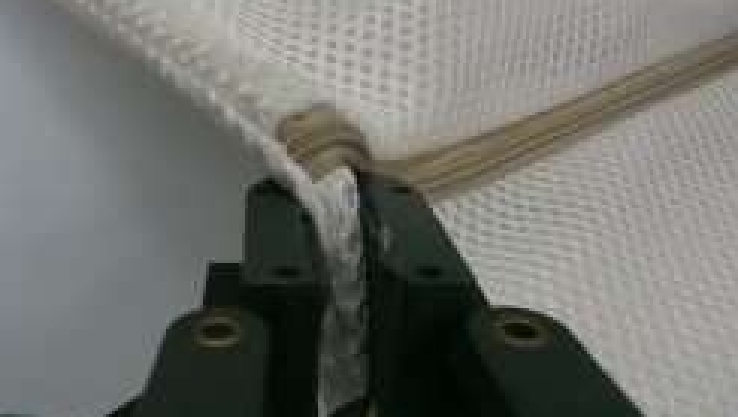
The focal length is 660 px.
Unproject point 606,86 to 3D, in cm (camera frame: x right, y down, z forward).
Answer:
(6.6, -3.5, 19.7)

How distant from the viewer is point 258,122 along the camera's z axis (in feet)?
0.33

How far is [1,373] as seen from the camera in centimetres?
13.1

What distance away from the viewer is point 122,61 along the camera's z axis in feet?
0.68

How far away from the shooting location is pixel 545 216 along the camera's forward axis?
0.535 feet

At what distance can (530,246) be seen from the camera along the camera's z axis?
0.509 ft

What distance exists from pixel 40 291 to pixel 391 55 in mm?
97

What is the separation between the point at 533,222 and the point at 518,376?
0.328 ft

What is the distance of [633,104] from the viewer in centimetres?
20.1

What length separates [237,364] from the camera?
62 millimetres

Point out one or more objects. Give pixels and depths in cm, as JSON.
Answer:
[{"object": "tan zipper", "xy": [603, 101], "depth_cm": 19.4}]

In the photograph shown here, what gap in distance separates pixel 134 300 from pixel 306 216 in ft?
0.26

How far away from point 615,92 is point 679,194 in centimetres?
3.3

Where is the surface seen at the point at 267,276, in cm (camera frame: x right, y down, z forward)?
(-1.2, 0.8, 7.5)

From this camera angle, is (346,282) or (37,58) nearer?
(346,282)

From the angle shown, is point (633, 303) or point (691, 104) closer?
point (633, 303)

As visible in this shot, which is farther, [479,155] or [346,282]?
[479,155]

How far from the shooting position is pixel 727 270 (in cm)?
18.3
